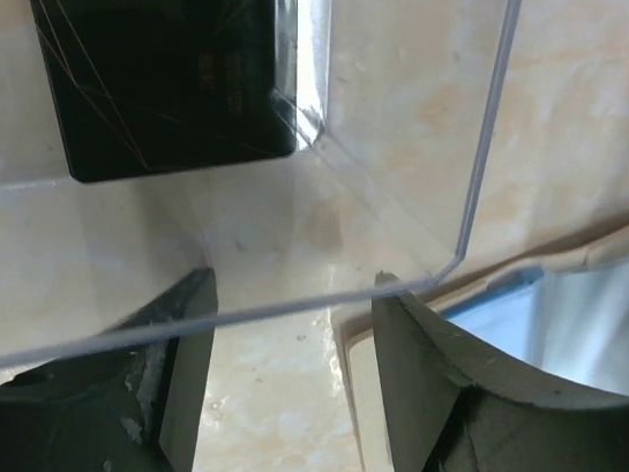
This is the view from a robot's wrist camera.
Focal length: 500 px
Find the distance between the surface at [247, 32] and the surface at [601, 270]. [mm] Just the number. 164
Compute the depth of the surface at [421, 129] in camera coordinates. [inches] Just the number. 5.8
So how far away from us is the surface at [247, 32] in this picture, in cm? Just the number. 11.5
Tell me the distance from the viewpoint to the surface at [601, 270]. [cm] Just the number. 19.9
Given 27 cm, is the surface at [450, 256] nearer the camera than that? Yes
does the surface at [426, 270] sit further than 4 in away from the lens Yes
